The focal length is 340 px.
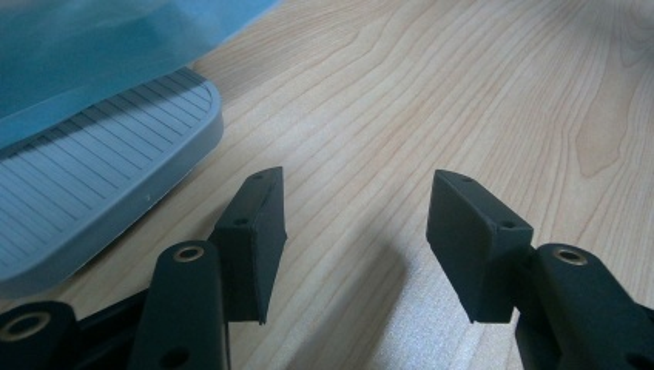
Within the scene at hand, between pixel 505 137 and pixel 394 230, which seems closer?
pixel 394 230

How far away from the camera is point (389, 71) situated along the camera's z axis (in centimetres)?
16.5

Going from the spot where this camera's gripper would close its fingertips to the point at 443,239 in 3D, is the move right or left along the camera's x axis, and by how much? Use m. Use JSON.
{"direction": "right", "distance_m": 0.022}

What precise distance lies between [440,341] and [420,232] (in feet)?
0.119

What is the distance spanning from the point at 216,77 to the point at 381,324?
113 mm

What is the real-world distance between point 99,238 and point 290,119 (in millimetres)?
81

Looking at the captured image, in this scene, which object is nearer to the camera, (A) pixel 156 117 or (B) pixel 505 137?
(A) pixel 156 117

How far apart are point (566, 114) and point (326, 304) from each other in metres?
0.166

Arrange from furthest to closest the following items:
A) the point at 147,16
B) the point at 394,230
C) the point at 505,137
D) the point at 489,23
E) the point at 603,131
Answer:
1. the point at 489,23
2. the point at 603,131
3. the point at 505,137
4. the point at 394,230
5. the point at 147,16

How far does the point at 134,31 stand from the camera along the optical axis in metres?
0.061

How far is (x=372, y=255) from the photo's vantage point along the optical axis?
11.2cm

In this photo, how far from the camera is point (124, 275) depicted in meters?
0.094

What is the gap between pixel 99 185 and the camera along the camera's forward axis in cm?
7.3

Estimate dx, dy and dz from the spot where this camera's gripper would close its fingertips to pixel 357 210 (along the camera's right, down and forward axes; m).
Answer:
(0.001, 0.002, 0.007)

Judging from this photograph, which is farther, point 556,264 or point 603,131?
point 603,131

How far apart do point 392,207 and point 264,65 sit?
0.084m

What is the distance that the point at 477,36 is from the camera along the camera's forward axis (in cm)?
20.0

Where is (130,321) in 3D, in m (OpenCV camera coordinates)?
(-0.037, 0.025, 0.062)

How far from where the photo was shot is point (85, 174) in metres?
0.074

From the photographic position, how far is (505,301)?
0.074 meters

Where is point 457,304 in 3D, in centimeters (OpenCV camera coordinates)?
(4.3, 3.9, 10.9)

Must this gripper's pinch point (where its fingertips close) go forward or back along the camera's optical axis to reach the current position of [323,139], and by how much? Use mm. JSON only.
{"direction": "forward", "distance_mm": 20}

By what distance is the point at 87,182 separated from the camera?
0.073 meters

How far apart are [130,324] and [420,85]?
0.495 ft

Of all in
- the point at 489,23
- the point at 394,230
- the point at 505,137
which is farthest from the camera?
the point at 489,23

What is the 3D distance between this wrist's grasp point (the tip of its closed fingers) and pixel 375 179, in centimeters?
2.0

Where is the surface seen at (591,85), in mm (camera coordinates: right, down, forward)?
(158, -60, 198)
